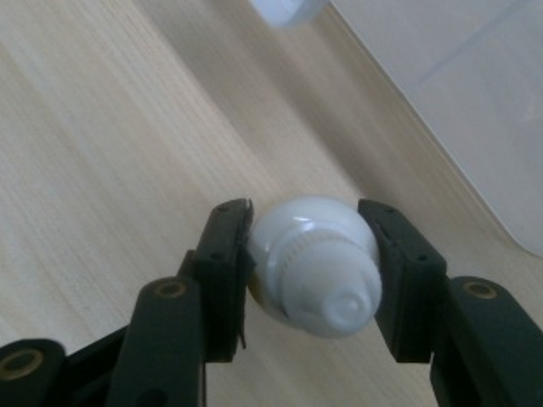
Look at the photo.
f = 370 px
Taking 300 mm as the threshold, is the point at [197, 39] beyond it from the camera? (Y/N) N.
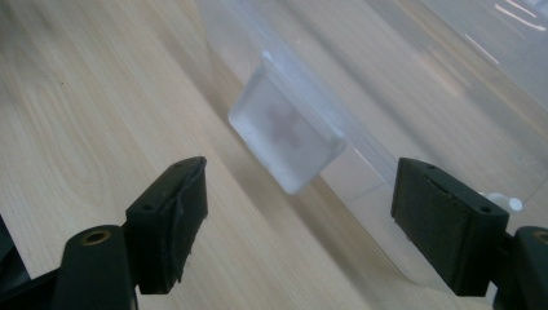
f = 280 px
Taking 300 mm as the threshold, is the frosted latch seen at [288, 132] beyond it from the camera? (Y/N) N.
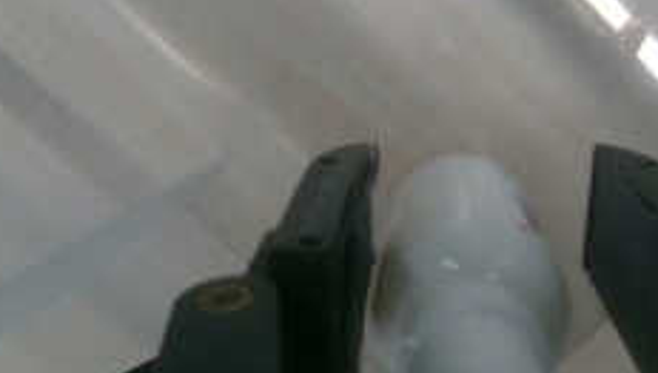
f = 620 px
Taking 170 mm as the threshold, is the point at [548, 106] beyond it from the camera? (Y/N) N.
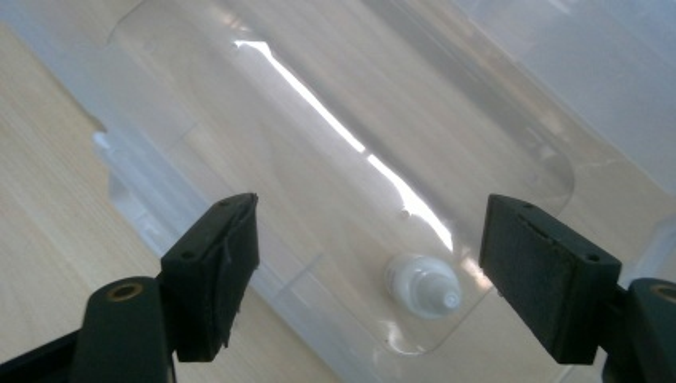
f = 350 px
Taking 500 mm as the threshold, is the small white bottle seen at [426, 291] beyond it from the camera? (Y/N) N.
